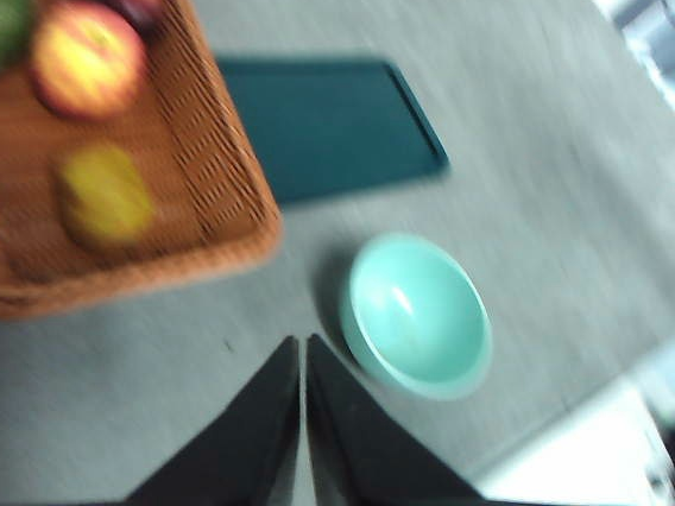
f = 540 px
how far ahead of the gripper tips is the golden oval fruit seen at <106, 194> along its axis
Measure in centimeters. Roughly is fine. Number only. 21
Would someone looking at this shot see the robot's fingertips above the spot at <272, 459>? yes
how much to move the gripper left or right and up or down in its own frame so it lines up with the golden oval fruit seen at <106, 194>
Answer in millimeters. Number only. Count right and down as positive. (-121, 29)
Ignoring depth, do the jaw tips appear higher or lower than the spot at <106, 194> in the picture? lower
